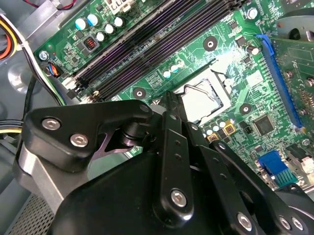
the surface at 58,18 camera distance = 159 millimeters.
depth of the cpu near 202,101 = 184 millimeters.
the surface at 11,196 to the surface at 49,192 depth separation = 127 millimeters.
